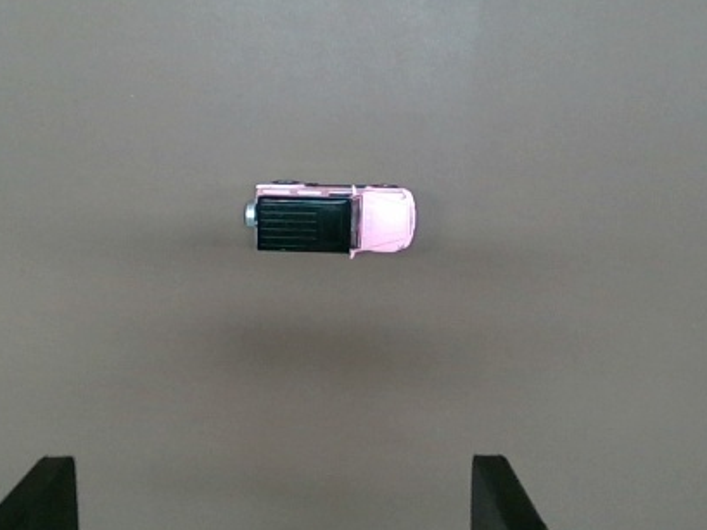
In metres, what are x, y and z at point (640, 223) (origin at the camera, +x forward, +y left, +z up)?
(0.551, -0.231, 0.034)

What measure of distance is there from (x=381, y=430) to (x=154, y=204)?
0.276m

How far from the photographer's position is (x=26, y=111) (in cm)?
52.2

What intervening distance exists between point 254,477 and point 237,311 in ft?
0.505

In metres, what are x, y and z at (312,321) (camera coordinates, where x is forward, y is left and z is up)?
(0.576, 0.036, -0.048)

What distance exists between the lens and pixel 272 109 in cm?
52.6

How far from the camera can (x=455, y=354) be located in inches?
23.01

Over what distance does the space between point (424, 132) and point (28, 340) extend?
15.04 inches

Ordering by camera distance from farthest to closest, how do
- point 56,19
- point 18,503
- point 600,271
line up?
point 600,271 → point 56,19 → point 18,503

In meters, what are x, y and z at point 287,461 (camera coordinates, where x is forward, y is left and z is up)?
(0.604, 0.059, -0.173)

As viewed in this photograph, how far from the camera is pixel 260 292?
1.859ft

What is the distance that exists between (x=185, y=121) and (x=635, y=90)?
0.356m

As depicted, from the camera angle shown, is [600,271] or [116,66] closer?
[116,66]

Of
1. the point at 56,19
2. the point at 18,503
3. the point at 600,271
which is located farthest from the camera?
the point at 600,271

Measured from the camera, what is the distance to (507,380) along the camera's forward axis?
590mm

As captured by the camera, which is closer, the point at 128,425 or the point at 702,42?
the point at 702,42

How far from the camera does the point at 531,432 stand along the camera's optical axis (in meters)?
0.599

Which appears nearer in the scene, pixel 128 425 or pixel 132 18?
pixel 132 18

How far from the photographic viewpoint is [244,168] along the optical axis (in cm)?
53.7

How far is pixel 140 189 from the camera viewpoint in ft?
1.774

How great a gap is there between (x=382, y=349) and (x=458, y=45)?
25.9 centimetres

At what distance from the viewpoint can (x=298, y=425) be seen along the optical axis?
59.8 centimetres

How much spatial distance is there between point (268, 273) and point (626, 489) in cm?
36.5
